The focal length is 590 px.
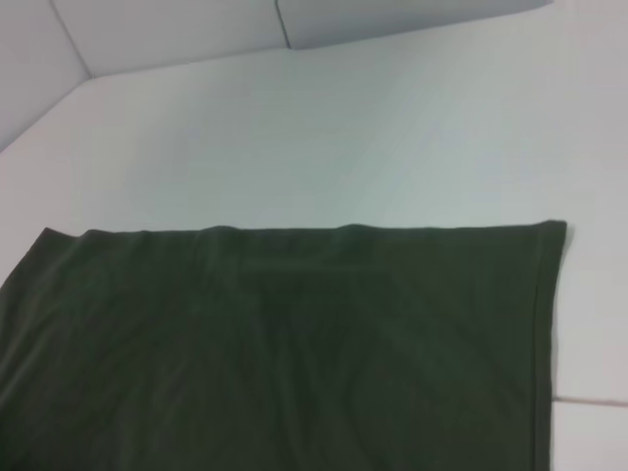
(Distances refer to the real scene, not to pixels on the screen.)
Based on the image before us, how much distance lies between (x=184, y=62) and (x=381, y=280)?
679 millimetres

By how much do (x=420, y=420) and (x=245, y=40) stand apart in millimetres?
728

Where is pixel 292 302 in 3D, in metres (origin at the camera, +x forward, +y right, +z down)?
(0.457, -0.021, 0.050)

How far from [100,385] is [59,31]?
762 mm

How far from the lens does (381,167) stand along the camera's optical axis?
57.4 cm

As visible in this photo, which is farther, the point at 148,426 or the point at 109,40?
the point at 109,40

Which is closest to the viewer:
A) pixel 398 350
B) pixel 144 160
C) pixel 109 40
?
pixel 398 350

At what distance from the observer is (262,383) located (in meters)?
0.405

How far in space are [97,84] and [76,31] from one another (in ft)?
0.294

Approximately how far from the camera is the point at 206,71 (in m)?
0.929

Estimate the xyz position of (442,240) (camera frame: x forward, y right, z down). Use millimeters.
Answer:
(465, 95, 2)

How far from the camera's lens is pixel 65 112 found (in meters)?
0.976

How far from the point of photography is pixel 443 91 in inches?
25.92

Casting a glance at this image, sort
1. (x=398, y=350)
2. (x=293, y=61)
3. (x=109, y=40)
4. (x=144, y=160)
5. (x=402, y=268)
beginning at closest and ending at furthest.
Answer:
(x=398, y=350) → (x=402, y=268) → (x=144, y=160) → (x=293, y=61) → (x=109, y=40)

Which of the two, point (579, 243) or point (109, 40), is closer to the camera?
point (579, 243)

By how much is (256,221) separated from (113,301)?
146 millimetres

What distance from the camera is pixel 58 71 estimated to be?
1009mm

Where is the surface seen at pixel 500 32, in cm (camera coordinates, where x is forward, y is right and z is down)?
(73.4, 22.1, -25.1)

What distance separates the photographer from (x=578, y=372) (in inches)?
13.62

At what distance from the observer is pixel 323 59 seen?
2.740 feet

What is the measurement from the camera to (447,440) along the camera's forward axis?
1.098 feet

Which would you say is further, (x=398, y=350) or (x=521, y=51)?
(x=521, y=51)

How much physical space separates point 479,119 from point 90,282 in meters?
0.406
